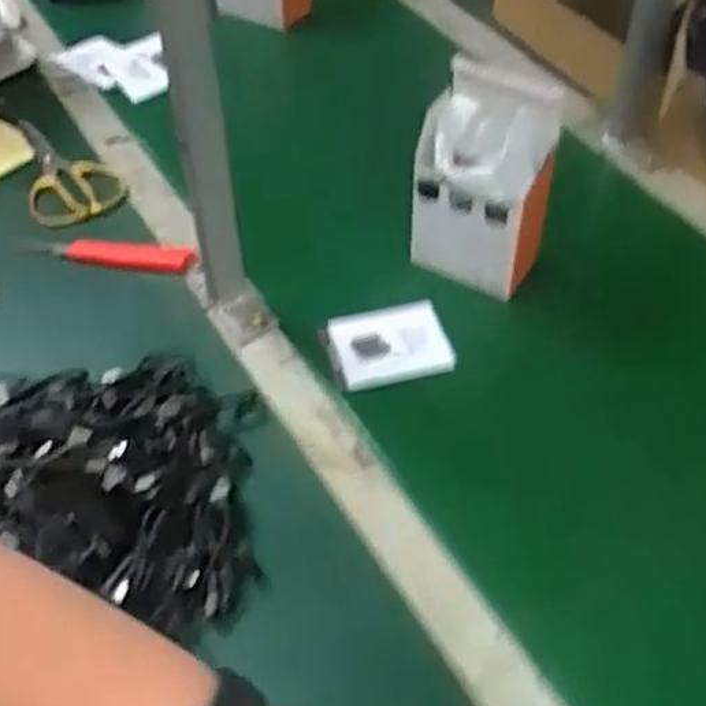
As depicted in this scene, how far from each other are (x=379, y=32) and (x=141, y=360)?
0.891m

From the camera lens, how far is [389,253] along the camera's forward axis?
6.580ft

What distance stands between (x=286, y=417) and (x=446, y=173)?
0.233 meters

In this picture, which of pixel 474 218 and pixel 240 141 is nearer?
pixel 474 218

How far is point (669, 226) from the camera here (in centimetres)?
75.3

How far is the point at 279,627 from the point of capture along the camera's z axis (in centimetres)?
55.6

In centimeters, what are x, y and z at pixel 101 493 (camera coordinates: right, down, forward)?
(-16.3, 9.1, 59.5)

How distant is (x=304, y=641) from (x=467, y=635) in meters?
0.107

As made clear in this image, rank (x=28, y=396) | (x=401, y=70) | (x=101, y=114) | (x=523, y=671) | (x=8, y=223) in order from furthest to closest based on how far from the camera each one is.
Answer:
1. (x=401, y=70)
2. (x=101, y=114)
3. (x=8, y=223)
4. (x=28, y=396)
5. (x=523, y=671)

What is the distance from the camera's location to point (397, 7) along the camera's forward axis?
4.321ft

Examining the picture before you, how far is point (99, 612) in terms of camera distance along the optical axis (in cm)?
32.3

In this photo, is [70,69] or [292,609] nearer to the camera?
[292,609]

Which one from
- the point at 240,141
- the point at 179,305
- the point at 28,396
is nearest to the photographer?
the point at 28,396

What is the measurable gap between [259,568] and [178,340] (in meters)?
0.223

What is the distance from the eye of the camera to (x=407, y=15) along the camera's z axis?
1.344m

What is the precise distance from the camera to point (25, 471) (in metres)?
0.575

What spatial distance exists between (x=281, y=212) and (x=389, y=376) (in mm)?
1208

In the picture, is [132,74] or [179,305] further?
[132,74]

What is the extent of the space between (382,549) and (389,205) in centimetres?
136.1

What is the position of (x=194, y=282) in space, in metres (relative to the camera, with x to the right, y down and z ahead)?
(-0.136, -0.061, 0.788)

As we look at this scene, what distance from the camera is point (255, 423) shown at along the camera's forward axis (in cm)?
68.6

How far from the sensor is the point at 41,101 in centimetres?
97.1

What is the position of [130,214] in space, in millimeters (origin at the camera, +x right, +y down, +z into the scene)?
(-208, -130, 855)
